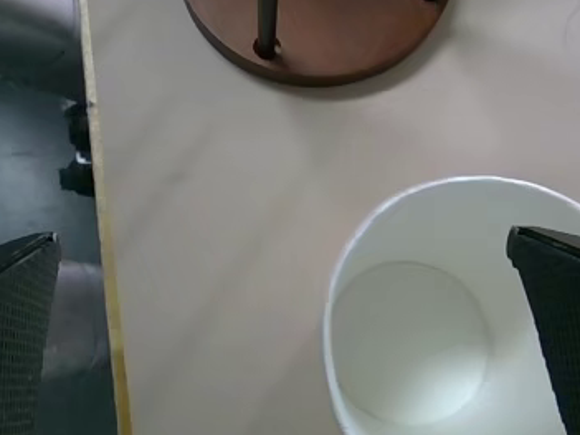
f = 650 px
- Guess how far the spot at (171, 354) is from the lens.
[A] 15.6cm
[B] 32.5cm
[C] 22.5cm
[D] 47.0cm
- [C] 22.5cm
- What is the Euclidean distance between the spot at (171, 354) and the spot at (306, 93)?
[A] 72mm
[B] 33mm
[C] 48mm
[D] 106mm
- [D] 106mm
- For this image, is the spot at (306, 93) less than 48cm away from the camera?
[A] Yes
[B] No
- [A] Yes
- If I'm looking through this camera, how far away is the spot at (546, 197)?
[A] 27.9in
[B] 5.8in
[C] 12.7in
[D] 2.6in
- [B] 5.8in
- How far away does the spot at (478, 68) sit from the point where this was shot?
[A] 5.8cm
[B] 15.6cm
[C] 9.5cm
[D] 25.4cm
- [D] 25.4cm
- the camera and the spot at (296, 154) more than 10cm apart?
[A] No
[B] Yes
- [B] Yes
